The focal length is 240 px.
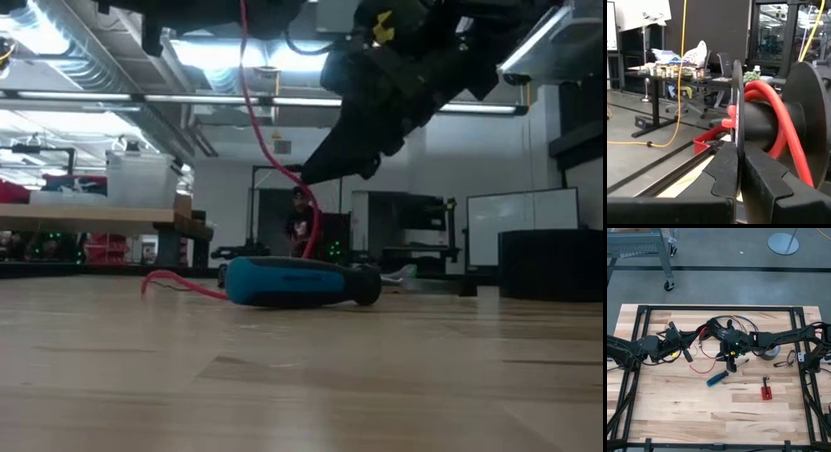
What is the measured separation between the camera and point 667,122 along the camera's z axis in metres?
3.484

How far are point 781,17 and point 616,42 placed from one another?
3058mm

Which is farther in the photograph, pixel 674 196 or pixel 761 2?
pixel 761 2

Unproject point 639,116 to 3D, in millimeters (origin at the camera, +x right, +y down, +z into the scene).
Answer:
(-1176, 71, 3437)

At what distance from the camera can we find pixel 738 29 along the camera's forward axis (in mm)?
3425

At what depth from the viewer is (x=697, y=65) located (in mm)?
2611

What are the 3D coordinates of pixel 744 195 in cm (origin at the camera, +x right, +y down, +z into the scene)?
(1.0, 3.2, 9.2)

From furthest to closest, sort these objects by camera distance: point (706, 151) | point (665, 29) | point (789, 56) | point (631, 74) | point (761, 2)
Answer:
point (665, 29)
point (761, 2)
point (631, 74)
point (789, 56)
point (706, 151)

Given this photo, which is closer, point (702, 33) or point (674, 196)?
point (674, 196)

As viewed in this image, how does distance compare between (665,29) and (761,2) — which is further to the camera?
(665,29)

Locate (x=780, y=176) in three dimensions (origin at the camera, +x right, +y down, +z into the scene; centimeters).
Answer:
(1.8, 1.9, 7.0)

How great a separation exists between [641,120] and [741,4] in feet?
7.187

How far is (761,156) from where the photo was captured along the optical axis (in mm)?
86

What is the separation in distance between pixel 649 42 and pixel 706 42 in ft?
4.078

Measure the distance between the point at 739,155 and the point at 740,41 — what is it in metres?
3.536

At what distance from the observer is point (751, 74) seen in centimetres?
208.8

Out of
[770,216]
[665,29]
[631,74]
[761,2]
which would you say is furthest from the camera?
[665,29]

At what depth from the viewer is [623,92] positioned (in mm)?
5241

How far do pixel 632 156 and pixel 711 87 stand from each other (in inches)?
44.75

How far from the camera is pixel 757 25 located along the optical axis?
3.489 m

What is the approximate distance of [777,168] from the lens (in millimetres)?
76

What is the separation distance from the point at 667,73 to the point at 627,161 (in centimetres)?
99.6

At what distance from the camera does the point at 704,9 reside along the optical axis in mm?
3506
